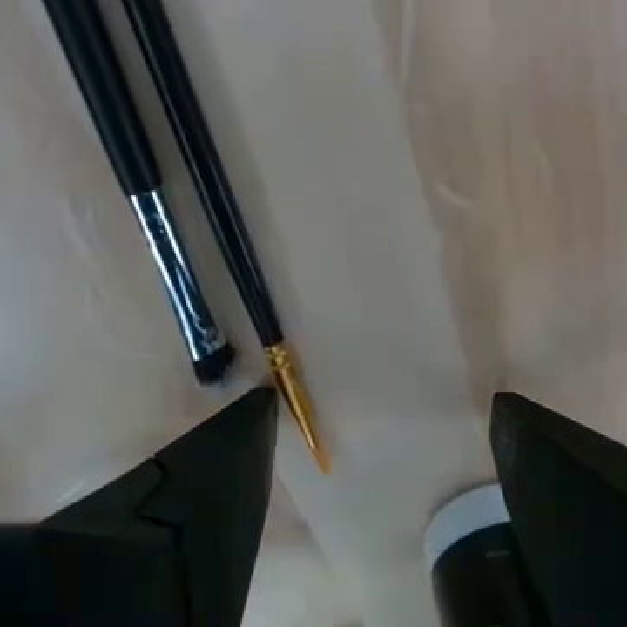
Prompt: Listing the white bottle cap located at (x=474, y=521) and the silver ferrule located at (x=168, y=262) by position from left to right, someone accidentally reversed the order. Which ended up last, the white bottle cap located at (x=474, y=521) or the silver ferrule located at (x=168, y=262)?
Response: the silver ferrule

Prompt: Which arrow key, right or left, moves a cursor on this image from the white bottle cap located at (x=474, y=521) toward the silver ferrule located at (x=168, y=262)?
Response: left

